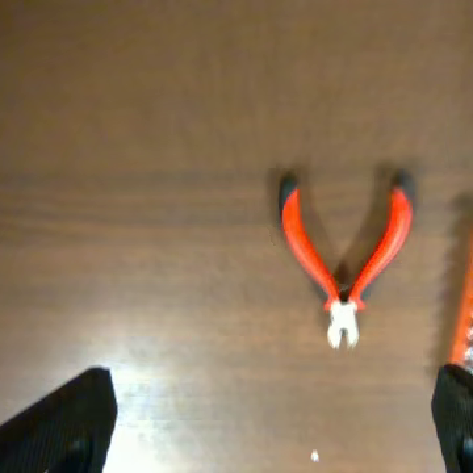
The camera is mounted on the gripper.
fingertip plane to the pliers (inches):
6
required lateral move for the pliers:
right
